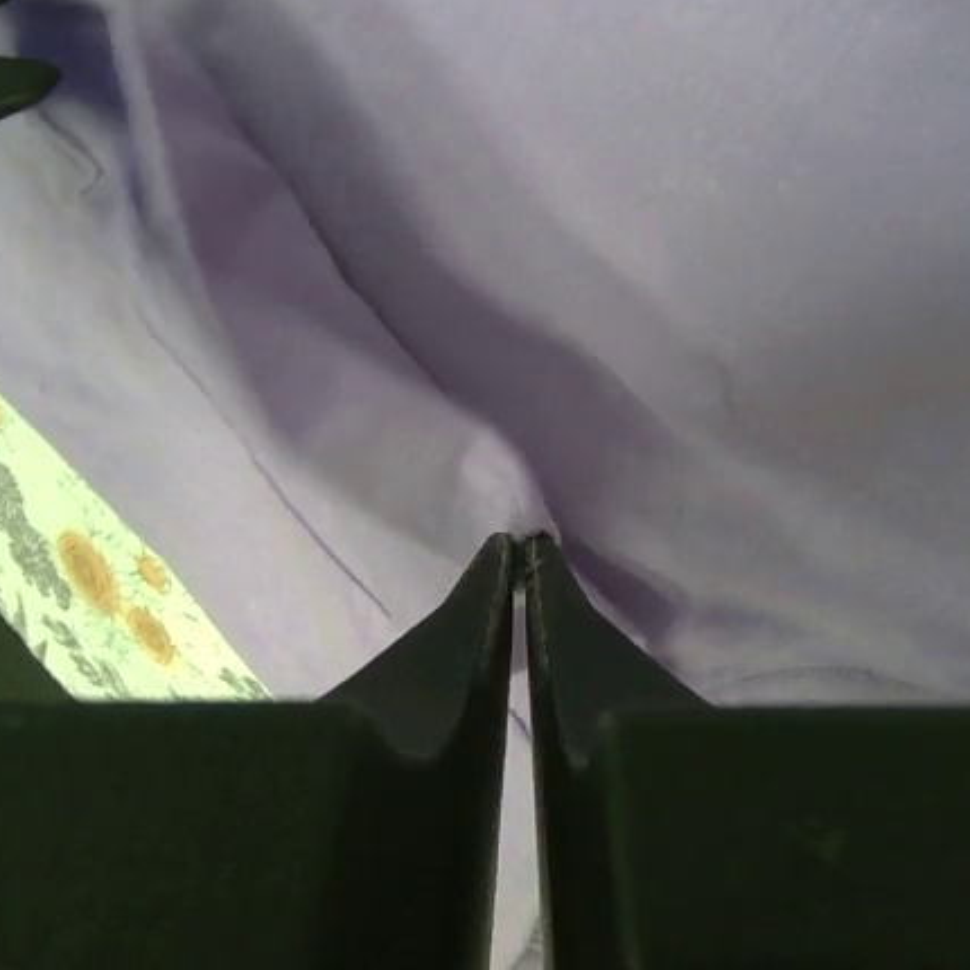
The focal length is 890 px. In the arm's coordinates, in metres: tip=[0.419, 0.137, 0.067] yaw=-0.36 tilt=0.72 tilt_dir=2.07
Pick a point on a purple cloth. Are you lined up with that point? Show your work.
Purple cloth: at (774, 247)
Where the gripper would land if lowered vertically: (652, 447)
Offset right in the image ≈ 0.022 m
Offset up in the image ≈ 0.045 m
Image right, in the arm's axes = (cos(yaw), sin(yaw)) = (cos(-0.36), sin(-0.36)) = (0.936, -0.352)
Image up, in the arm's axes = (-sin(yaw), cos(yaw)) = (0.352, 0.936)
Move = offset right * image right + offset up * image up = 0.022 * (0.936, -0.352) + 0.045 * (0.352, 0.936) = (0.036, 0.034) m
Target = tip + move = (0.419, 0.137) + (0.036, 0.034) = (0.455, 0.171) m
Distance to move = sqrt(0.036^2 + 0.034^2) = 0.050 m
Lined up (within 0.02 m)? 0.050 >= 0.02, so no
